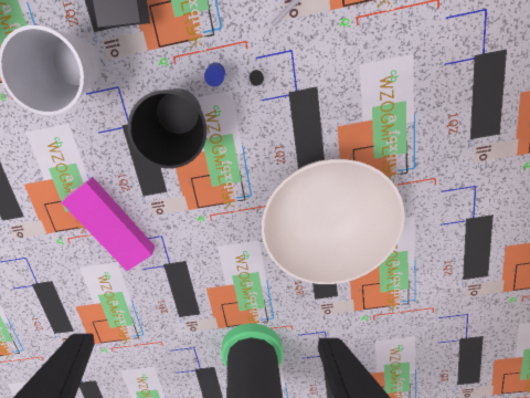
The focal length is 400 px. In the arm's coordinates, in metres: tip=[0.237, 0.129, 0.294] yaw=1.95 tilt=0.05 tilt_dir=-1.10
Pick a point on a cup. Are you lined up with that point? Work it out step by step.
Cup: pixel (168, 128)
Going straight down, the gripper lands at: (225, 107)
Error right in the picture ≈ -0.066 m
Error up in the picture ≈ -0.025 m
Picture right, in the arm's axes = (cos(yaw), sin(yaw)) = (cos(1.95), sin(1.95)) = (-0.370, 0.929)
Picture up, in the arm's axes = (-sin(yaw), cos(yaw)) = (-0.929, -0.370)
Move = error right · picture right + error up · picture up = -0.066 · (-0.370, 0.929) + (-0.025) · (-0.929, -0.370) = (0.048, -0.052) m
Target = tip + move = (0.237, 0.129) + (0.048, -0.052) = (0.285, 0.077) m
Length of the move = √(0.048² + (-0.052)²) = 0.071 m
Lined up (within 0.02 m)? 0.071 ≥ 0.02, so no
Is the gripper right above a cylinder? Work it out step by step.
Cylinder: pixel (214, 74)
Going straight down, the gripper lands at: (225, 107)
Error right in the picture ≈ -0.012 m
Error up in the picture ≈ 0.040 m
Picture right, in the arm's axes = (cos(yaw), sin(yaw)) = (cos(1.95), sin(1.95)) = (-0.370, 0.929)
Picture up, in the arm's axes = (-sin(yaw), cos(yaw)) = (-0.929, -0.370)
Move = error right · picture right + error up · picture up = -0.012 · (-0.370, 0.929) + 0.040 · (-0.929, -0.370) = (-0.033, -0.026) m
Target = tip + move = (0.237, 0.129) + (-0.033, -0.026) = (0.204, 0.103) m
Length of the move = √((-0.033)² + (-0.026)²) = 0.042 m
Lined up (within 0.02 m)? 0.042 ≥ 0.02, so no
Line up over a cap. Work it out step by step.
Cap: pixel (256, 77)
Going straight down, the gripper lands at: (225, 107)
Error right in the picture ≈ 0.032 m
Error up in the picture ≈ 0.036 m
Picture right, in the arm's axes = (cos(yaw), sin(yaw)) = (cos(1.95), sin(1.95)) = (-0.370, 0.929)
Picture up, in the arm's axes = (-sin(yaw), cos(yaw)) = (-0.929, -0.370)
Move = error right · picture right + error up · picture up = 0.032 · (-0.370, 0.929) + 0.036 · (-0.929, -0.370) = (-0.045, 0.016) m
Target = tip + move = (0.237, 0.129) + (-0.045, 0.016) = (0.192, 0.145) m
Length of the move = √((-0.045)² + 0.016²) = 0.048 m
Lined up already (within 0.02 m)? 0.048 ≥ 0.02, so no
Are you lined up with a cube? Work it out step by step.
Cube: pixel (120, 12)
Going straight down, the gripper lands at: (225, 107)
Error right in the picture ≈ -0.103 m
Error up in the picture ≈ 0.096 m
Picture right, in the arm's axes = (cos(yaw), sin(yaw)) = (cos(1.95), sin(1.95)) = (-0.370, 0.929)
Picture up, in the arm's axes = (-sin(yaw), cos(yaw)) = (-0.929, -0.370)
Move = error right · picture right + error up · picture up = -0.103 · (-0.370, 0.929) + 0.096 · (-0.929, -0.370) = (-0.051, -0.131) m
Target = tip + move = (0.237, 0.129) + (-0.051, -0.131) = (0.186, -0.002) m
Length of the move = √((-0.051)² + (-0.131)²) = 0.141 m
Lined up (within 0.02 m)? 0.141 ≥ 0.02, so no
